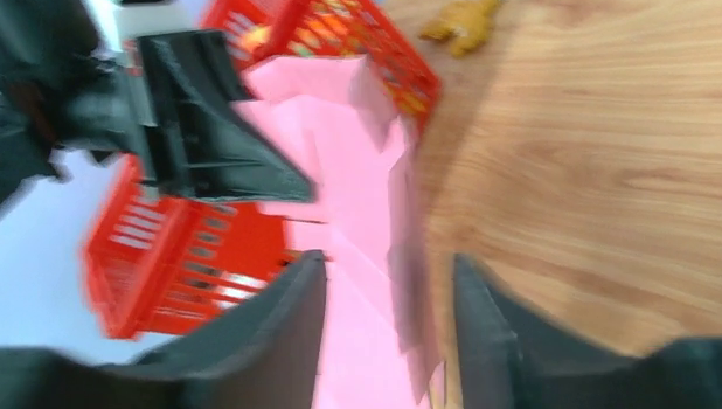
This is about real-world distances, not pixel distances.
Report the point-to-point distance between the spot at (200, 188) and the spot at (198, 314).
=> 22.4 cm
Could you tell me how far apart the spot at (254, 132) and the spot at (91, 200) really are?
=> 56.7 cm
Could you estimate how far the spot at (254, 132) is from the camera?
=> 29.9 cm
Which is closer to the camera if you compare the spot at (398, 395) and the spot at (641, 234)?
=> the spot at (398, 395)
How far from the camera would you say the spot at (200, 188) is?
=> 31.8 cm
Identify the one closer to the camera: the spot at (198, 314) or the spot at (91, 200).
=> the spot at (198, 314)
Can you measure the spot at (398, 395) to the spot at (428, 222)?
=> 33.5 cm
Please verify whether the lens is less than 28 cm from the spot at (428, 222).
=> no
